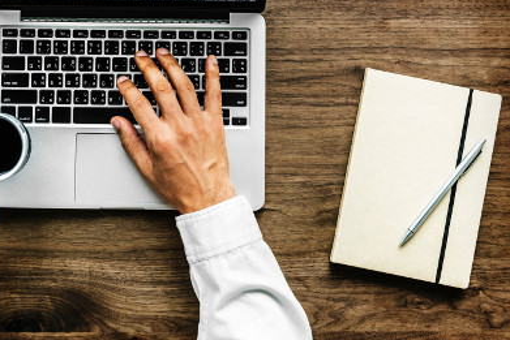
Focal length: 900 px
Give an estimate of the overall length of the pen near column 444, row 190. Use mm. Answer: 149
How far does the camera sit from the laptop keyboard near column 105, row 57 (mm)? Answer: 970
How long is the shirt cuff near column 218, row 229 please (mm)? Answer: 78
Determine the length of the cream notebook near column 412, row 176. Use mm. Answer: 211
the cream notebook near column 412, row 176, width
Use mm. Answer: 150
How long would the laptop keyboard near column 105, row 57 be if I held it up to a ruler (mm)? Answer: 269
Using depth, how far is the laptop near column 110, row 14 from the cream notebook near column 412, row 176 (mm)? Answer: 375
